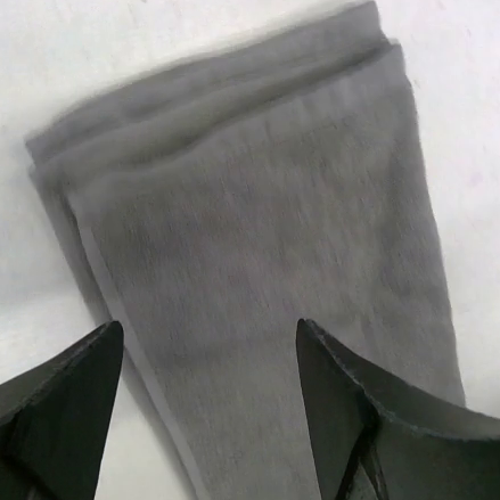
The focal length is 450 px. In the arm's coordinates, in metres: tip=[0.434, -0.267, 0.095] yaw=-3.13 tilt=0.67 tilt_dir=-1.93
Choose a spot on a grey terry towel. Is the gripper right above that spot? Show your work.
Grey terry towel: pixel (242, 190)
Spot straight below the gripper: (172, 266)
Offset right in the picture ≈ 0.035 m
Offset up in the picture ≈ 0.037 m
Picture right, in the arm's axes = (cos(yaw), sin(yaw)) = (cos(-3.13), sin(-3.13)) = (-1.000, -0.012)
Picture up, in the arm's axes = (-sin(yaw), cos(yaw)) = (0.012, -1.000)
Move = offset right × picture right + offset up × picture up = 0.035 × (-1.000, -0.012) + 0.037 × (0.012, -1.000) = (-0.035, -0.037) m
Target = tip + move = (0.434, -0.267) + (-0.035, -0.037) = (0.399, -0.304) m
Length of the move = √((-0.035)² + (-0.037)²) = 0.051 m
Lined up (within 0.02 m)? 0.051 ≥ 0.02, so no
